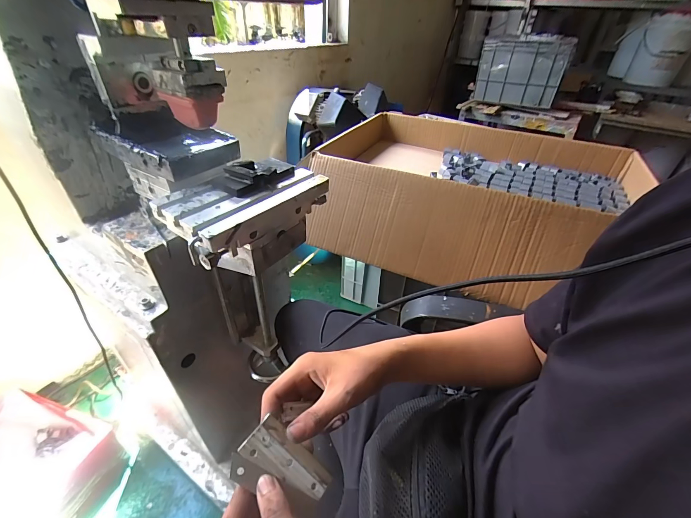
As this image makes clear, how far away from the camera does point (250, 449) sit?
0.878 feet

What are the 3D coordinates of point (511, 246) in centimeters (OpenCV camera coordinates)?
(29.4, -2.2, 55.6)

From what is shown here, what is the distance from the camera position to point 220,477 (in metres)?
0.82

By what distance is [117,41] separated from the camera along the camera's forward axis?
0.35m

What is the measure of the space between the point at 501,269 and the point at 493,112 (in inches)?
72.25

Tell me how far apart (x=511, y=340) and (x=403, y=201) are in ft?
1.07

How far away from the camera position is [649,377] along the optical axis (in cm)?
18.6

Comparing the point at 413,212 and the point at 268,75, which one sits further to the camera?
the point at 268,75

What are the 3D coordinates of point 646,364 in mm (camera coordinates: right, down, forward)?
(183, 64, 190)

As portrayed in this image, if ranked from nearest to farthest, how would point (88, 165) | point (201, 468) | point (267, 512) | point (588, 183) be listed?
point (267, 512), point (88, 165), point (588, 183), point (201, 468)

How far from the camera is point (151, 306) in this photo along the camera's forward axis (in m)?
0.49

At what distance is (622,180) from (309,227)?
2.530 ft

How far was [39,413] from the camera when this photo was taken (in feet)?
3.04

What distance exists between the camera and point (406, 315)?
0.56 meters

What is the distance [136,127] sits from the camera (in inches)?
17.72

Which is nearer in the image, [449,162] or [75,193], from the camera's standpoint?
[75,193]

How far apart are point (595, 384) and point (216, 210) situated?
383 mm

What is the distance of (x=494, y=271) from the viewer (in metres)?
0.57

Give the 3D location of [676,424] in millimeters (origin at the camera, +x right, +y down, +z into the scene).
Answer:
(173, 86, 163)

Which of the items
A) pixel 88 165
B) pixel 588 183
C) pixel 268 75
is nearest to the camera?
pixel 88 165

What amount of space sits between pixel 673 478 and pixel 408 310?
0.41m

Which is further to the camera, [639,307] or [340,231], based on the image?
[340,231]

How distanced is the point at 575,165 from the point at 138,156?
3.212 feet
